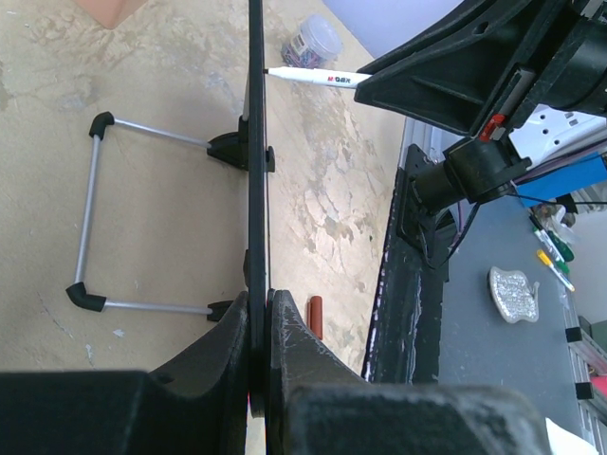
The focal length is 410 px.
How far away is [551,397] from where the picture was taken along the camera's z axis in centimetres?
67.9

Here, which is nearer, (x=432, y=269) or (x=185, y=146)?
(x=185, y=146)

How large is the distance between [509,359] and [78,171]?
636 millimetres

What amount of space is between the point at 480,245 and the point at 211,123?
523 mm

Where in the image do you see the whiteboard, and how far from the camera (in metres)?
[258, 142], 0.154 metres

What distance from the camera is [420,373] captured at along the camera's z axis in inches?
18.24

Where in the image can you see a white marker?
(319, 77)

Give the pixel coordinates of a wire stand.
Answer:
[86, 214]

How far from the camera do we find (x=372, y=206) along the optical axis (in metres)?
0.541

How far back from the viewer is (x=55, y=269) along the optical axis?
0.857 feet

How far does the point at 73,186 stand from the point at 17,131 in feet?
0.170

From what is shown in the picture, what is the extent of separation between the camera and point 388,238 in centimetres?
53.2

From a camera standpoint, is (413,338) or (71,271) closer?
(71,271)

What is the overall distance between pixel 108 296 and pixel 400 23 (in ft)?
2.225

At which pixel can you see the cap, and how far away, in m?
(317, 316), 0.393 m

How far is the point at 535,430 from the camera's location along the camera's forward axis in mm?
33

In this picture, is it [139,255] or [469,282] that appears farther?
[469,282]

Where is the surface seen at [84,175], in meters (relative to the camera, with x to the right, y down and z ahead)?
(-0.163, -0.039, 0.297)

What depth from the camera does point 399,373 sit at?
441mm

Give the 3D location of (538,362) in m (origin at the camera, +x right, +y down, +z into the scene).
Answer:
(0.397, 0.229, 0.695)

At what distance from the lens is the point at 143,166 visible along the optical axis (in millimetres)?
334
